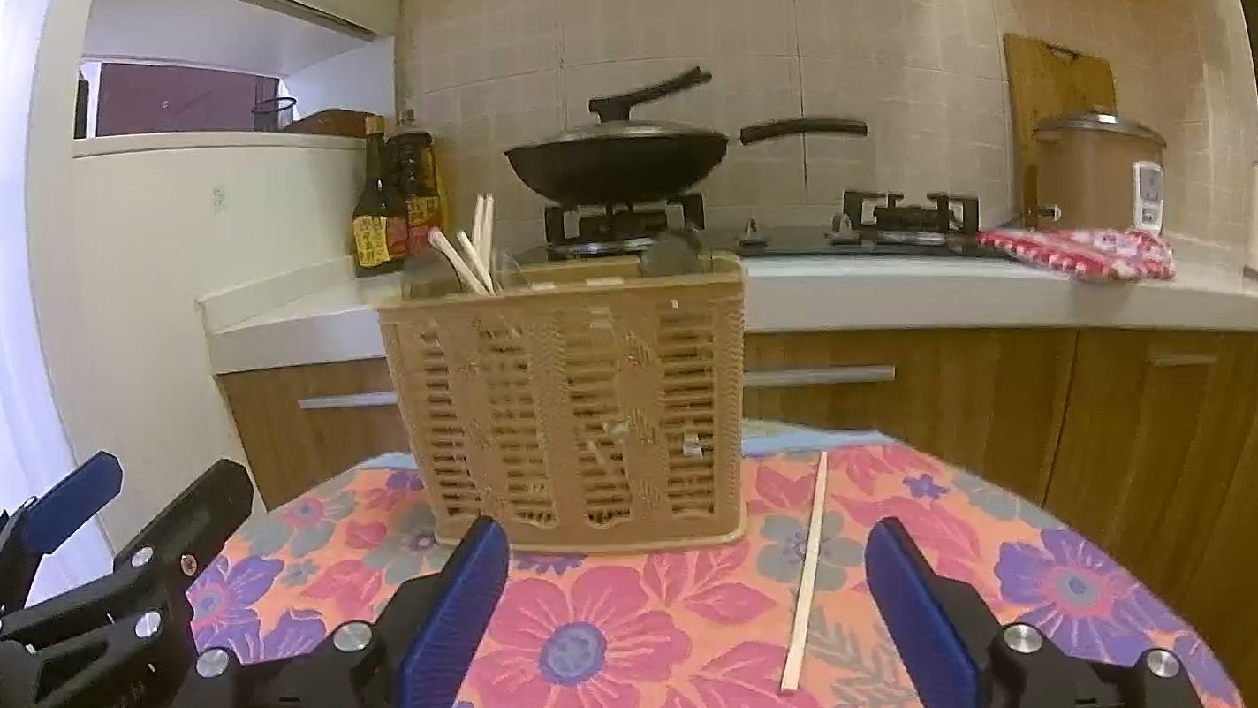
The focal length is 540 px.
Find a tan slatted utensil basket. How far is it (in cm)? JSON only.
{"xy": [578, 407], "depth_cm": 25.4}
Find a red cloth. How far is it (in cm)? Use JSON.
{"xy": [1102, 255], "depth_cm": 45.2}
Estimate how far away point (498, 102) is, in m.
0.910
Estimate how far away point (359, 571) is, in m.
0.260
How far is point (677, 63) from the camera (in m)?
0.890
